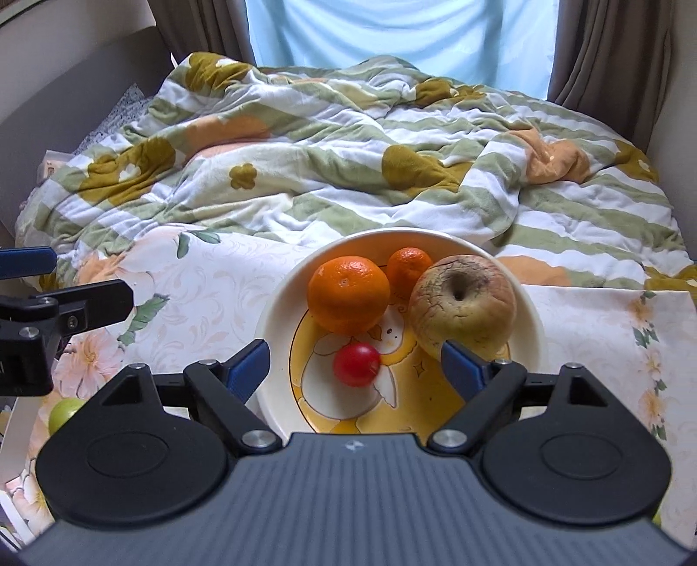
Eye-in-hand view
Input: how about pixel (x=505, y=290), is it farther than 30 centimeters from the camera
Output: Nope
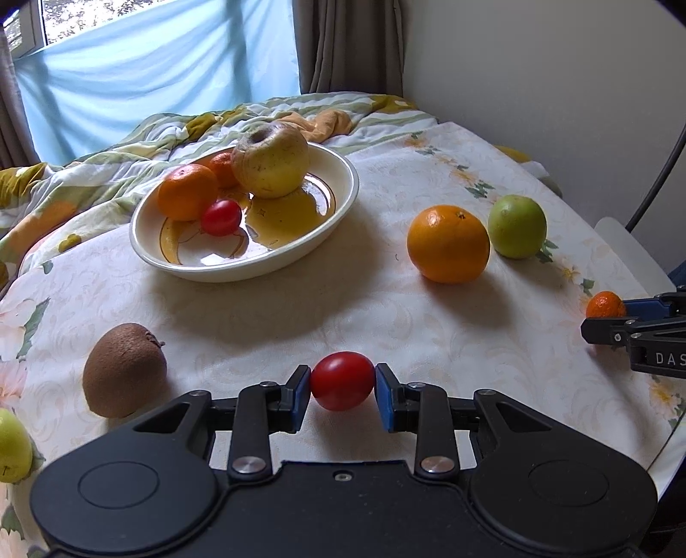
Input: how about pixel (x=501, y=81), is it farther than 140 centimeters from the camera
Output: Nope
